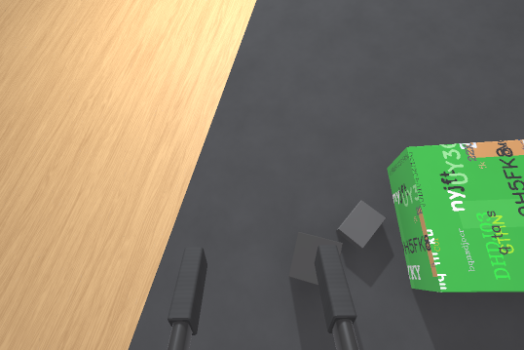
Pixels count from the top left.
* **side offset from the fingertips to the box at (481,217):** right: 19.3 cm
* **the block at (360,224) horizontal side vs hand:** right
* **the block at (360,224) forward distance from tips along the gripper's axis:** 10.9 cm
* **the box at (481,217) depth along approach from the gripper tips:** 8.0 cm
* **the spot at (434,32) forward distance from tips along the gripper's axis:** 34.2 cm
* **the spot at (310,329) lateral offset relative to the gripper:** right: 5.2 cm
* **distance from fingertips to the spot at (421,70):** 36.3 cm
* **lens-to-spot at (310,329) distance:** 26.1 cm
